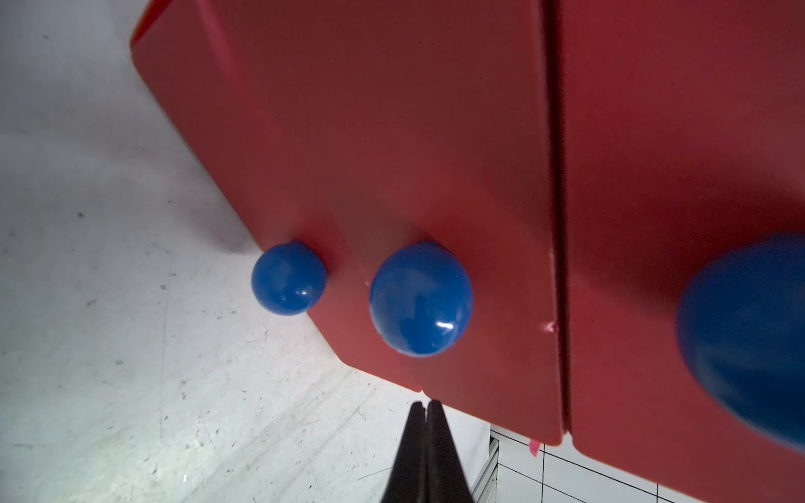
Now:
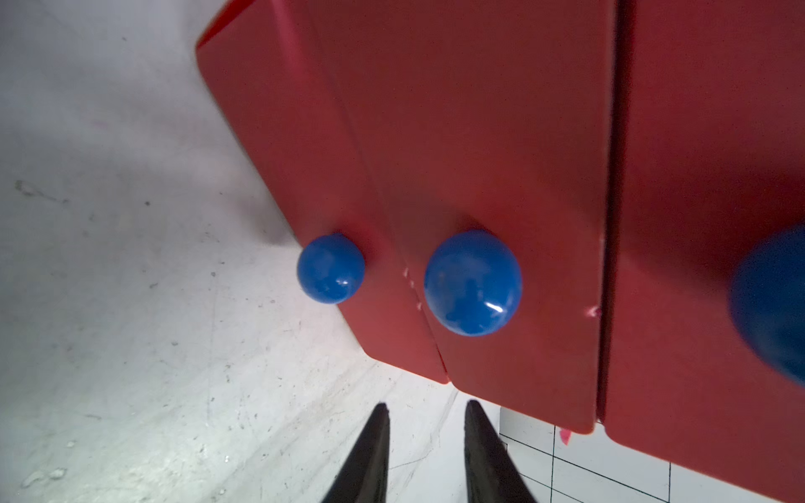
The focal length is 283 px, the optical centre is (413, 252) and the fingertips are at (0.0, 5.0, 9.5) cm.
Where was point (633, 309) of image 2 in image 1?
[591, 326]
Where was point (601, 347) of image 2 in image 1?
[563, 362]
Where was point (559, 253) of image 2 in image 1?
[513, 267]
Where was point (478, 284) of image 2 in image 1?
[426, 301]
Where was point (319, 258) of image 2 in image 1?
[275, 268]
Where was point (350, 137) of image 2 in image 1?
[292, 140]
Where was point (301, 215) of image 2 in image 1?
[258, 223]
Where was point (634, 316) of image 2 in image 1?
[592, 333]
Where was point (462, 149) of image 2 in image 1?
[403, 155]
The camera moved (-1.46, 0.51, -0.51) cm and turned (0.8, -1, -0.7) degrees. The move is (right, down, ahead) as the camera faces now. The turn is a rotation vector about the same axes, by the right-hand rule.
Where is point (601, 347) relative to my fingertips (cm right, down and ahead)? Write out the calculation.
Same point in image 1: (563, 362)
Lens distortion: small
With the camera's turn undone = (563, 362) rotated by (-0.8, 1, 0.7) degrees = (569, 370)
Disparity in x = 569 − 601 = -32 px
Pixels from centre = 569 − 413 = 156 px
Depth = (focal length × move right − pixels from centre × move ahead) / disparity = (283 × (-1.46) − 156 × (-0.51)) / (-32) = (-413.18 − (-79.56)) / (-32) = -333.62 / (-32) = 10.4 cm
Right of the camera ≈ 6.9 cm
Down from the camera ≈ 3.3 cm
Offset = (right, down, depth) − fingertips = (6.9, 3.3, 10.4) − (0.0, 5.0, 9.5) = (6.9, -1.7, 0.9) cm
Would closing now pinch that exact spot? no
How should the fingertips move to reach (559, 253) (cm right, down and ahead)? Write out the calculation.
Same point in image 1: (513, 267)
Lens distortion: small
With the camera's turn undone = (513, 267) rotated by (-0.8, 1, 0.7) degrees = (518, 272)
Disparity in x = 518 − 559 = -41 px
Pixels from centre = 518 − 413 = 105 px
Depth = (focal length × move right − pixels from centre × move ahead) / disparity = (283 × (-1.46) − 105 × (-0.51)) / (-41) = (-413.18 − (-53.55)) / (-41) = -359.63 / (-41) = 8.8 cm
Right of the camera = (x − centre x) × depth / focal length = (559 − 413) × 8.8 / 283 = 4.5 cm
Down from the camera = (y − centre y) × depth / focal length = (253 − 252) × 8.8 / 283 = 0.0 cm
Offset = (right, down, depth) − fingertips = (4.5, 0.0, 8.8) − (0.0, 5.0, 9.5) = (4.5, -5.0, -0.7) cm
Would closing now pinch that exact spot? no
